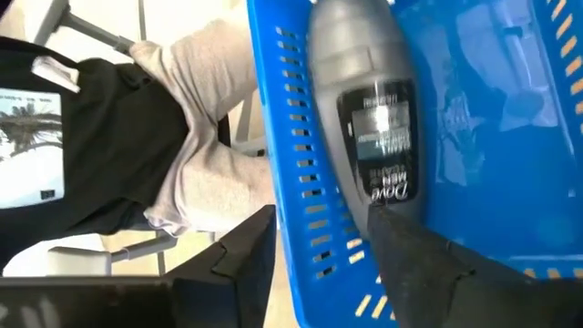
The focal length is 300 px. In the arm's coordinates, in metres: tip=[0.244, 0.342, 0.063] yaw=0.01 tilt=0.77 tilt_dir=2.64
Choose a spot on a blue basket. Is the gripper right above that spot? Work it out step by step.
Blue basket: at (501, 74)
Where the gripper would land: (354, 209)
Offset right in the image ≈ 0.049 m
Offset up in the image ≈ 0.056 m
Image right, in the arm's axes = (cos(yaw), sin(yaw)) = (cos(0.01), sin(0.01)) = (1.000, 0.010)
Image up, in the arm's axes = (-sin(yaw), cos(yaw)) = (-0.010, 1.000)
Move = offset right × image right + offset up × image up = 0.049 × (1.000, 0.010) + 0.056 × (-0.010, 1.000) = (0.048, 0.056) m
Goal = tip + move = (0.244, 0.342) + (0.048, 0.056) = (0.292, 0.398) m
Distance to move = √(0.048² + 0.056²) = 0.074 m
Lined up (within 0.02 m)? 0.074 ≥ 0.02, so no
